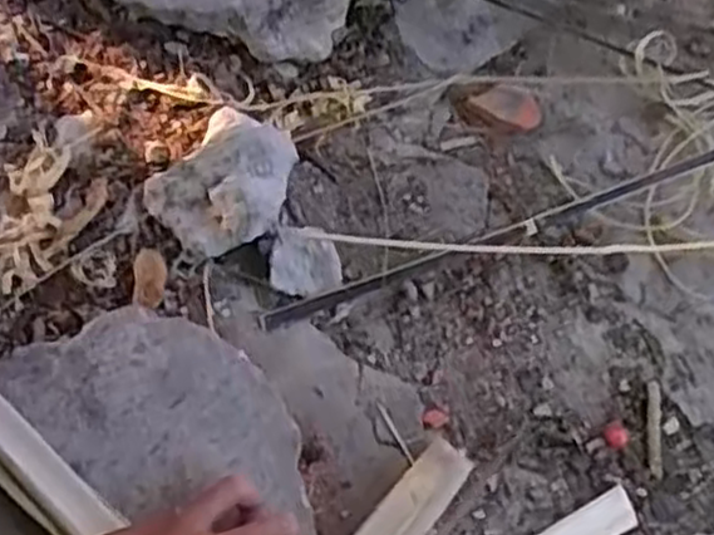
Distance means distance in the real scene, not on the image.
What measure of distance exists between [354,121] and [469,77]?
3.97 inches

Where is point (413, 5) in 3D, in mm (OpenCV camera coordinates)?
(45, -213, 736)

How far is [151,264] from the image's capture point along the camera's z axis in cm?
64.4

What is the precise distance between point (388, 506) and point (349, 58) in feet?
1.12

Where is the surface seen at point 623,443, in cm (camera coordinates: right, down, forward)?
(18.4, 12.2, 66.3)

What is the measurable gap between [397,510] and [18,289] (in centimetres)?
30.3

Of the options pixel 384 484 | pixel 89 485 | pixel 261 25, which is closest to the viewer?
pixel 89 485

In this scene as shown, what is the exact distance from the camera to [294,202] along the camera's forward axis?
27.11 inches

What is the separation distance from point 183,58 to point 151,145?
0.08 metres

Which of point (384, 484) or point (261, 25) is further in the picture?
point (261, 25)

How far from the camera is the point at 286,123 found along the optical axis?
0.70 metres

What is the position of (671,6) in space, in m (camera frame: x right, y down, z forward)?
(0.253, -0.211, 0.752)

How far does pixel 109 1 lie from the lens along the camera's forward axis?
70.9 cm

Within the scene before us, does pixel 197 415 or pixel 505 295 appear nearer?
pixel 197 415

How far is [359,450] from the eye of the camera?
2.071ft

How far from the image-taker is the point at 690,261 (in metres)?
0.71

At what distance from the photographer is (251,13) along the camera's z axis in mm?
698

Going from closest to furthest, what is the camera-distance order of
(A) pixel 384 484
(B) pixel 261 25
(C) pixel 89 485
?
1. (C) pixel 89 485
2. (A) pixel 384 484
3. (B) pixel 261 25

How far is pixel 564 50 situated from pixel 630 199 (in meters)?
0.14

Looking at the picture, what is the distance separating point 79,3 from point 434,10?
0.29 meters

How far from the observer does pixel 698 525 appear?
2.146 feet

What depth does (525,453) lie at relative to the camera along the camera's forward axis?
65.1cm

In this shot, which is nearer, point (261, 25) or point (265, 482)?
point (265, 482)
